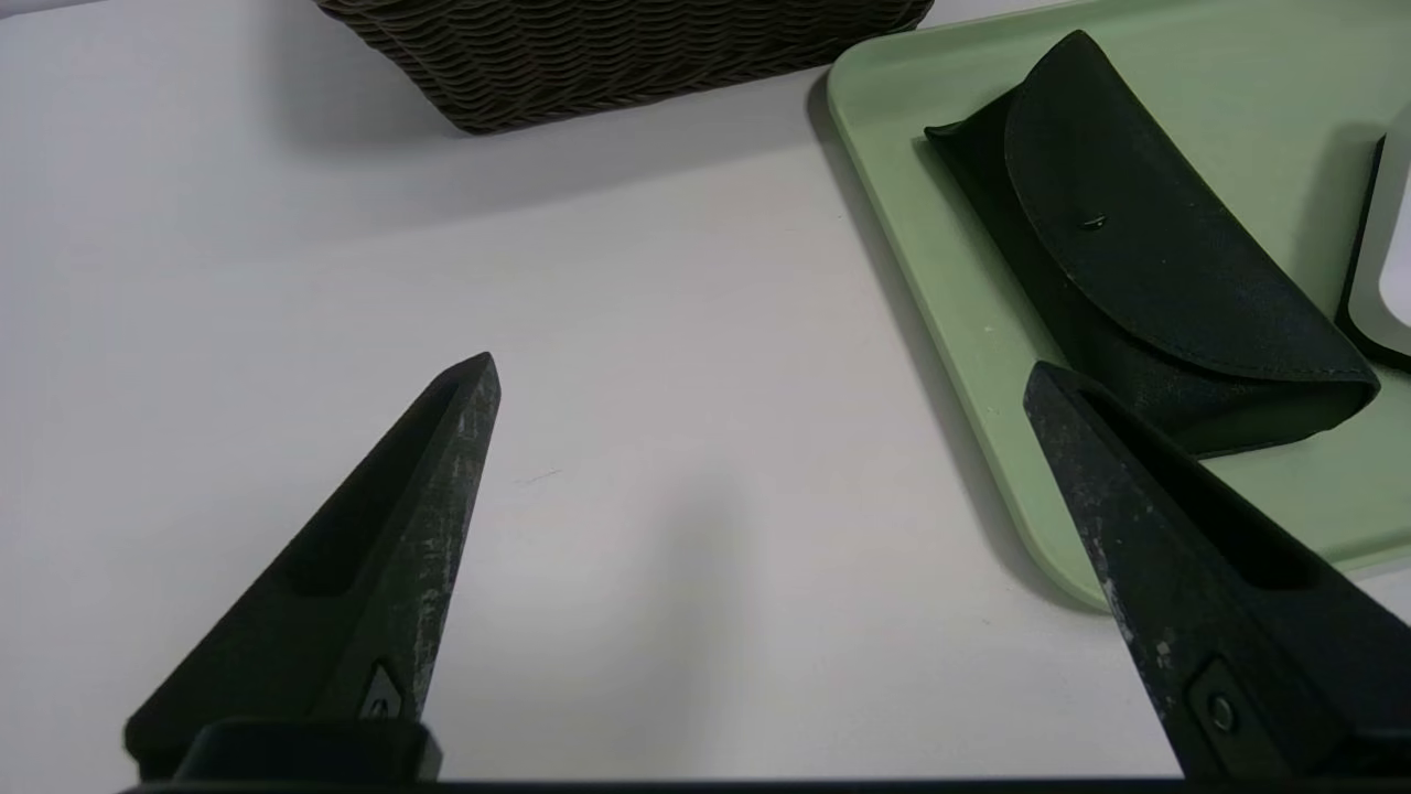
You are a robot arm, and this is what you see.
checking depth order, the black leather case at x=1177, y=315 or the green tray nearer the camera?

The black leather case.

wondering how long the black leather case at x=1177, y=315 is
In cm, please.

Approximately 16 centimeters.

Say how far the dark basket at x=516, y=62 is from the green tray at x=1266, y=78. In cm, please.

It comes to 34 centimeters.

